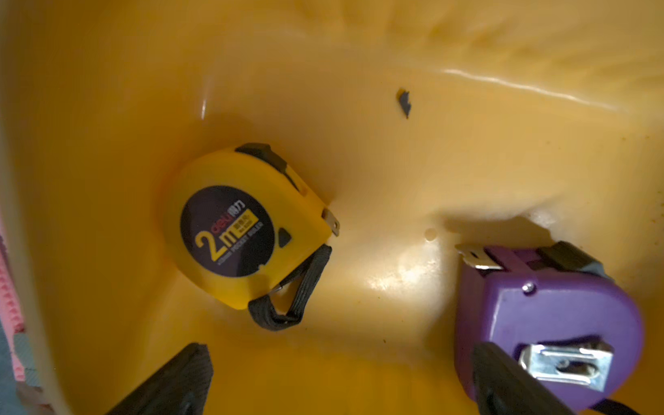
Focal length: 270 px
> Give me the range from the camera to the point at (525, 151). (in inches)
Approx. 4.6 inches
> What distance separates the point at (477, 223) from the camera? (in inches)
Approx. 5.0 inches
> If I'm looking through this camera, how far away is the point at (347, 208)? (in inches)
Approx. 5.0 inches
> What's the depth to the point at (155, 216)? (in inches)
Approx. 4.3 inches
